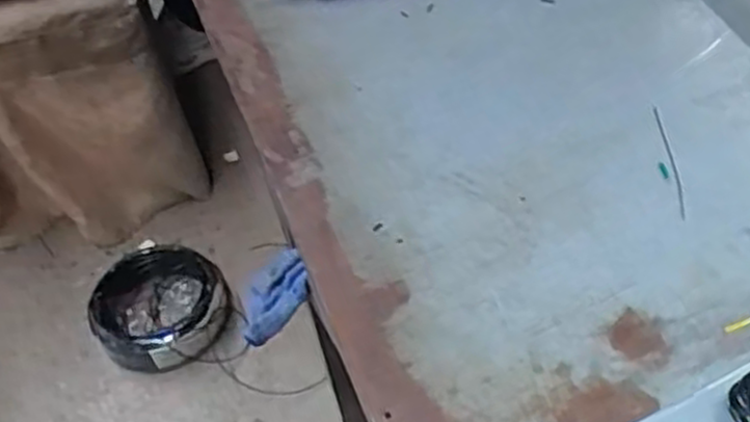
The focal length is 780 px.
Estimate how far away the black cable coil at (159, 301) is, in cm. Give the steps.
Opposite edges: (87, 309), (232, 309)
Actual span: about 22.5 cm
Span in pixels = 232 - 87 = 145 px
Distance = focal length * actual span / span in pixels = 780 * 22.5 / 145 = 121.0 cm
